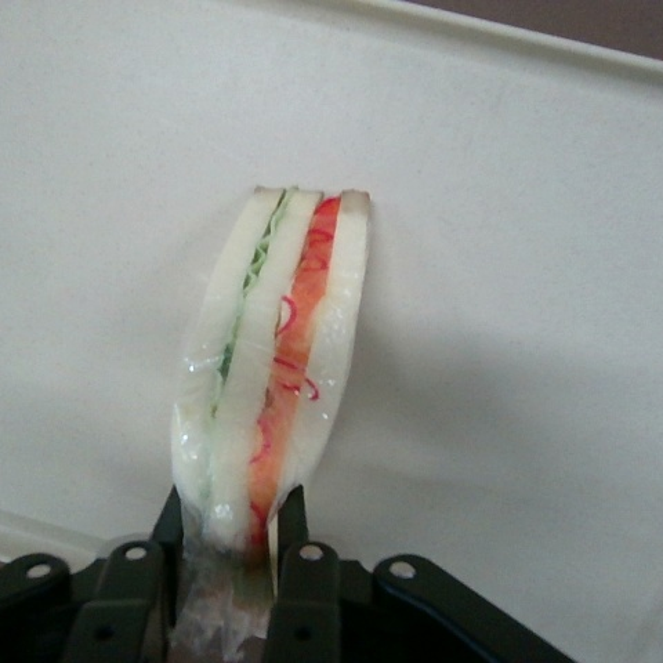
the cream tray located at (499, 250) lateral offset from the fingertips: right 9.8 centimetres
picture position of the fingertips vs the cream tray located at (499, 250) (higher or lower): lower
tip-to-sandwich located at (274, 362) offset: right 1.0 centimetres; up 4.7 centimetres; back 0.6 centimetres
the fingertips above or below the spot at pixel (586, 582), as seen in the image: above
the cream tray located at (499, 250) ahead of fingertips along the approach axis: 5.8 centimetres
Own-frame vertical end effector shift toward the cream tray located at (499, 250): up
